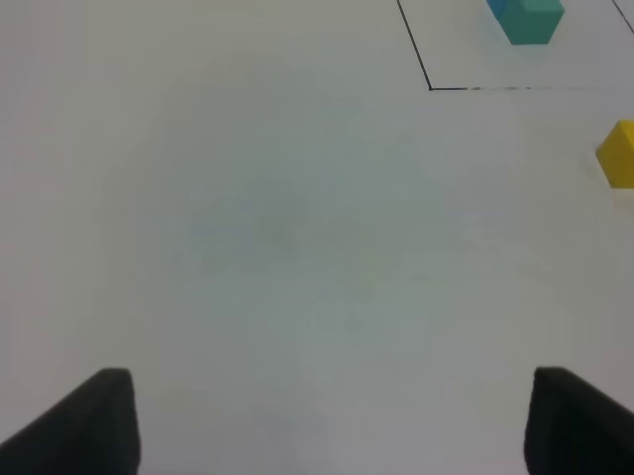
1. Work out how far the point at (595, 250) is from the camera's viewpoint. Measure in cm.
43.2
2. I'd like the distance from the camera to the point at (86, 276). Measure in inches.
15.3
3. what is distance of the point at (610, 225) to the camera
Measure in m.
0.447
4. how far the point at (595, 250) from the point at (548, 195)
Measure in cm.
5.5
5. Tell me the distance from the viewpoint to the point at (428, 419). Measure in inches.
13.8
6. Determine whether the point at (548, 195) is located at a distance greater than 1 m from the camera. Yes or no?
no
